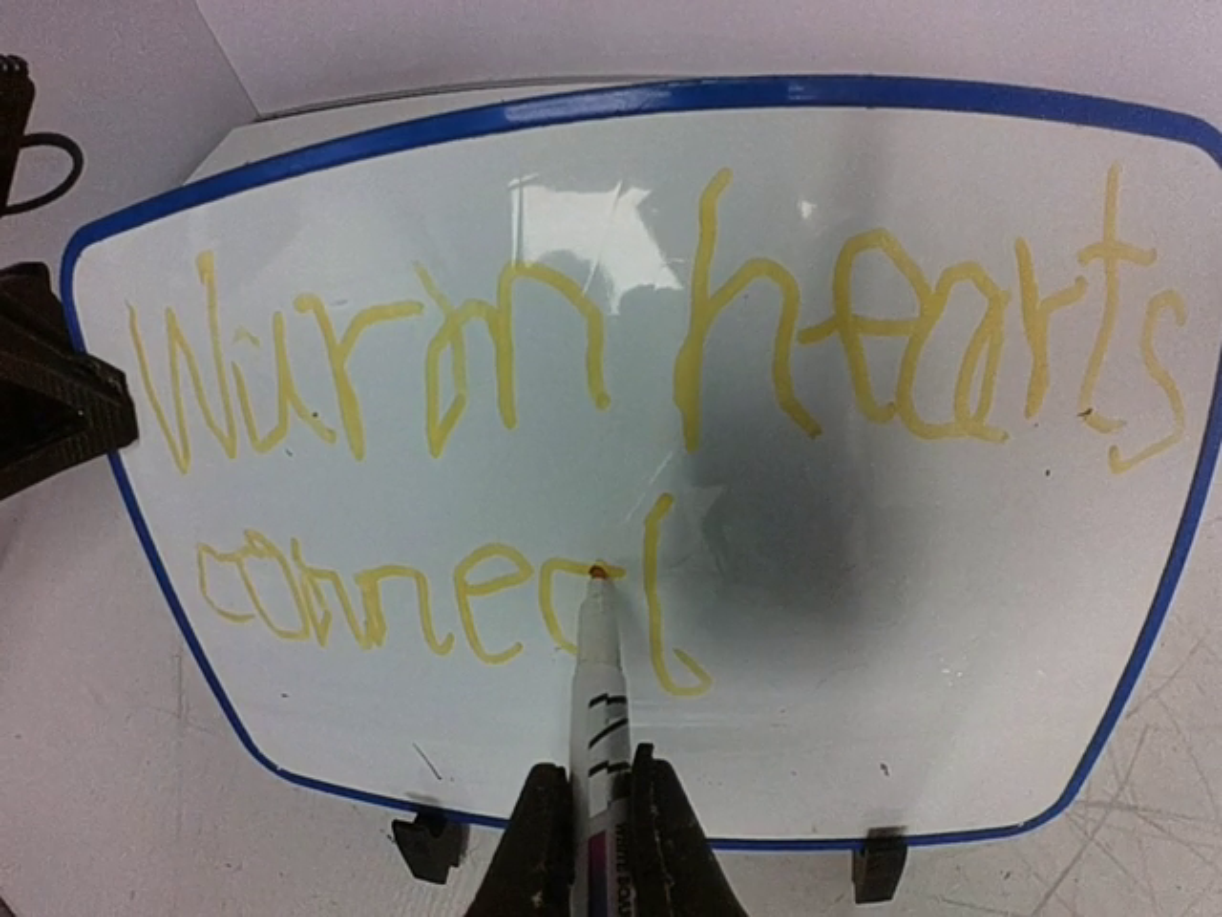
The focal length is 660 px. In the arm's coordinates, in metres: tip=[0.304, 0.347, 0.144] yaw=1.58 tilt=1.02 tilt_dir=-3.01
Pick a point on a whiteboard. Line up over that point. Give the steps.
Whiteboard: at (898, 612)
Going straight down, the gripper lands at: (683, 804)
Gap right in the picture ≈ 0.059 m
Gap up in the picture ≈ 0.036 m
Picture right, in the arm's axes = (cos(yaw), sin(yaw)) = (cos(1.58), sin(1.58)) = (-0.009, 1.000)
Picture up, in the arm's axes = (-sin(yaw), cos(yaw)) = (-1.000, -0.009)
Move = gap right × picture right + gap up × picture up = 0.059 × (-0.009, 1.000) + 0.036 × (-1.000, -0.009) = (-0.037, 0.059) m
Target = tip + move = (0.304, 0.347) + (-0.037, 0.059) = (0.267, 0.406) m
Length of the move = √((-0.037)² + 0.059²) = 0.070 m
Lined up already (within 0.02 m)? 0.070 ≥ 0.02, so no
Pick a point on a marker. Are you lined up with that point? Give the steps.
Marker: at (598, 669)
Going straight down, the gripper lands at: (683, 804)
Gap right in the picture ≈ -0.004 m
Gap up in the picture ≈ 0.021 m
Picture right, in the arm's axes = (cos(yaw), sin(yaw)) = (cos(1.58), sin(1.58)) = (-0.009, 1.000)
Picture up, in the arm's axes = (-sin(yaw), cos(yaw)) = (-1.000, -0.009)
Move = gap right × picture right + gap up × picture up = -0.004 × (-0.009, 1.000) + 0.021 × (-1.000, -0.009) = (-0.021, -0.004) m
Target = tip + move = (0.304, 0.347) + (-0.021, -0.004) = (0.283, 0.343) m
Length of the move = √((-0.021)² + (-0.004)²) = 0.021 m
Lined up (within 0.02 m)? 0.021 ≥ 0.02, so no
